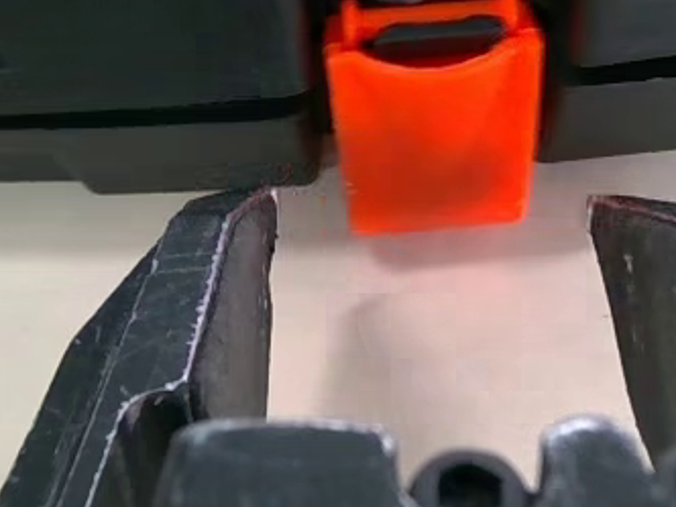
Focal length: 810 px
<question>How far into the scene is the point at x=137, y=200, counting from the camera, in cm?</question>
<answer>13.6</answer>
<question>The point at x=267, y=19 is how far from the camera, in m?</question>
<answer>0.090</answer>
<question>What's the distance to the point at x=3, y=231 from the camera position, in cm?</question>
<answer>13.8</answer>
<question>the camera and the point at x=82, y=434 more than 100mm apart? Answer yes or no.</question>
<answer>no</answer>
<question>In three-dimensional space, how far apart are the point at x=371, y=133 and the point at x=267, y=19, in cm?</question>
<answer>2.0</answer>
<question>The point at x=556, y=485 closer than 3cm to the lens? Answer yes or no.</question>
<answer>no</answer>
